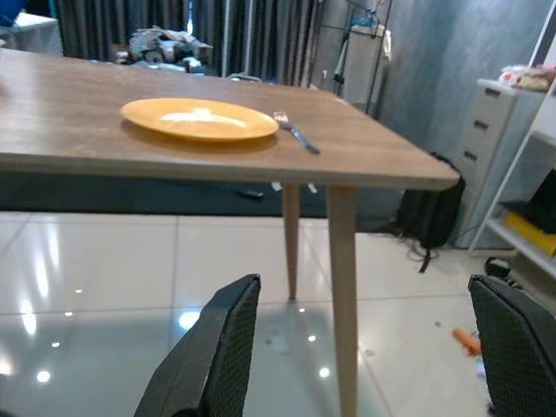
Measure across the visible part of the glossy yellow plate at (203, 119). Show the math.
Actual size ~ 21.9 cm
Edges: (121, 109), (277, 129)
Size in the image = sqrt((277 - 121)**2 + (129 - 109)**2) = 157 px
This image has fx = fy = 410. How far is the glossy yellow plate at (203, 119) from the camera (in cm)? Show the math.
Distance from the camera = focal length * actual size / size in the image = 410 * 21.9 / 157 = 57.2 cm
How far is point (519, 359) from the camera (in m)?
0.080
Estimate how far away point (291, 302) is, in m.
1.365
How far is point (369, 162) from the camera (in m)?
0.581
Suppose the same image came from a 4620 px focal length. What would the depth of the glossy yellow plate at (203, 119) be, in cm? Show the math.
Distance from the camera = focal length * actual size / size in the image = 4620 * 21.9 / 157 = 644.4 cm
